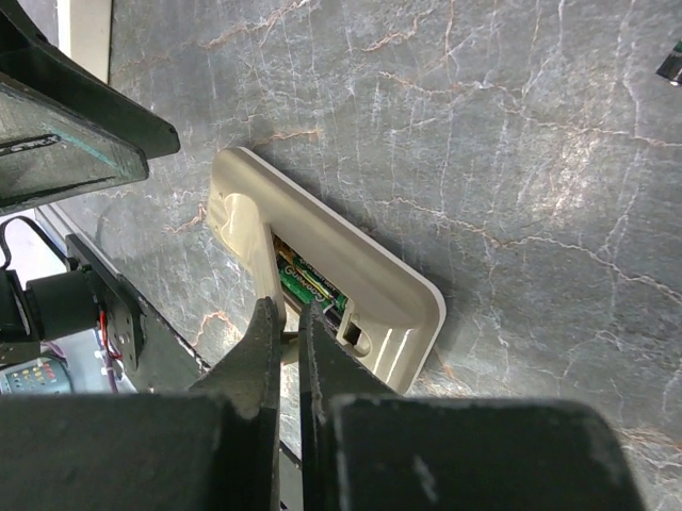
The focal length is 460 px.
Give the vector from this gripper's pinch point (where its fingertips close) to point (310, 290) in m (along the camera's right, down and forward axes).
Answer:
(0.004, -0.004, 0.026)

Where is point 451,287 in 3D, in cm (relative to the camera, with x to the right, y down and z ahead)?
(3.6, 1.1, 15.4)

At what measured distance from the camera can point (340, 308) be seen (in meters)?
0.17

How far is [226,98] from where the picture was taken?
0.22 metres

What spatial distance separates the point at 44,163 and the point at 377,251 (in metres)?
0.14

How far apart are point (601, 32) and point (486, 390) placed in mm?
105

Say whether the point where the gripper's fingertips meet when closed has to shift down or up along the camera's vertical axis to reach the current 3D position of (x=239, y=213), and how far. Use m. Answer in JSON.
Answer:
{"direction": "up", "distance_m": 0.035}

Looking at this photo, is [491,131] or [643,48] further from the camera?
[491,131]

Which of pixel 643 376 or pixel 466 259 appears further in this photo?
pixel 466 259

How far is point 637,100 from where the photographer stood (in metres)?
0.11

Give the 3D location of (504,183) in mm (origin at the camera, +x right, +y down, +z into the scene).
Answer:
(46, -20, 134)

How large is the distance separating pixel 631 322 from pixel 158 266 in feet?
0.99

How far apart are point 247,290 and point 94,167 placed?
0.10m

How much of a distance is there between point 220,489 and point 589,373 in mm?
120

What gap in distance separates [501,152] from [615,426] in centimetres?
7.9

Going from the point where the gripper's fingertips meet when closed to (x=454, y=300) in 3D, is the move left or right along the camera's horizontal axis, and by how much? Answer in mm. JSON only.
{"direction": "right", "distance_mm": 52}

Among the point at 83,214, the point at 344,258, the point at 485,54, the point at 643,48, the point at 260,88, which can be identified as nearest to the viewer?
the point at 643,48

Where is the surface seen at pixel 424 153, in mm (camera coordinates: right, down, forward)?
(26, -32, 150)

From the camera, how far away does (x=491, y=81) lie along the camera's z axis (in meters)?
0.13

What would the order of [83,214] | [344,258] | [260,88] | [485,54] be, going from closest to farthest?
[485,54] → [344,258] → [260,88] → [83,214]

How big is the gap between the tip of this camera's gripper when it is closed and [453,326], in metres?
0.05

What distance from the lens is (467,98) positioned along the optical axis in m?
0.14

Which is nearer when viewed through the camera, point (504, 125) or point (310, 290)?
point (504, 125)

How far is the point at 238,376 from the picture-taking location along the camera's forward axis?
8.4 cm

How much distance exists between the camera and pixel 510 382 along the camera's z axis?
14.6 cm

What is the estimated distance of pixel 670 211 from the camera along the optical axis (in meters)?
0.11

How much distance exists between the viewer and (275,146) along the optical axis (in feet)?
0.67
